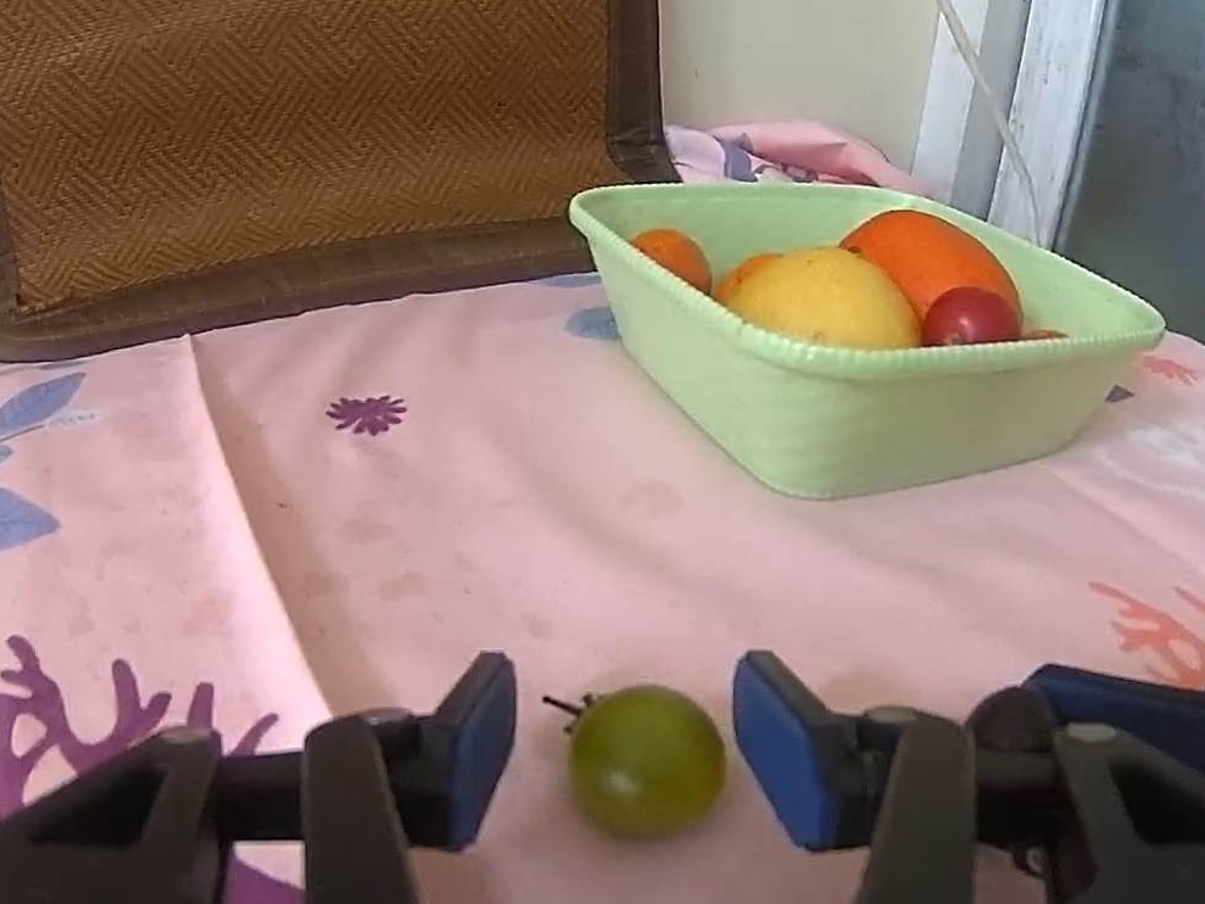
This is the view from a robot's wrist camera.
### Which is nearer to us in this shot, the yellow fruit seen at (830, 297) or the green fruit seen at (647, 754)?
the green fruit

### How wide must the gripper open to fit around the green fruit seen at (647, 754)? Use centimeters.
2.7 cm

### Checking: how far is the pale green plastic basket seen at (815, 419) from my camera right now? Use centimeters.
22.7 cm

